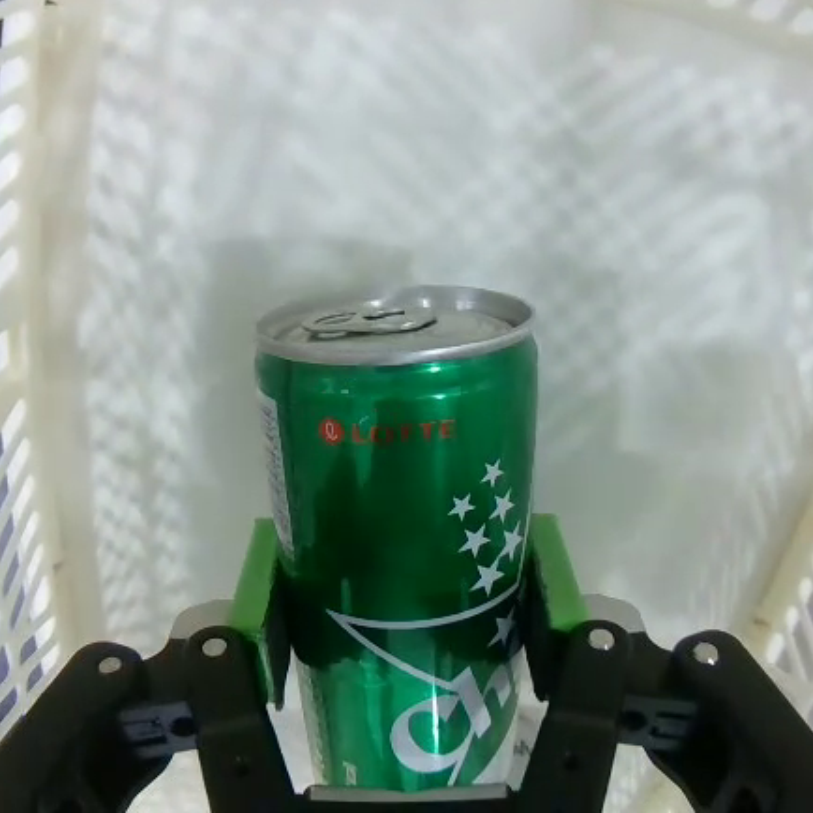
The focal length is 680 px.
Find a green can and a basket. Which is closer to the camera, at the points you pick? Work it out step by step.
Green can: pixel (398, 396), depth ≈ 10.5 cm
Basket: pixel (77, 139), depth ≈ 15.1 cm
Depths: 10.5 < 15.1
Closer: green can
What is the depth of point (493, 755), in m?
0.131
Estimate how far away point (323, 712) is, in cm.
12.9
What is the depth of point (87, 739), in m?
0.082
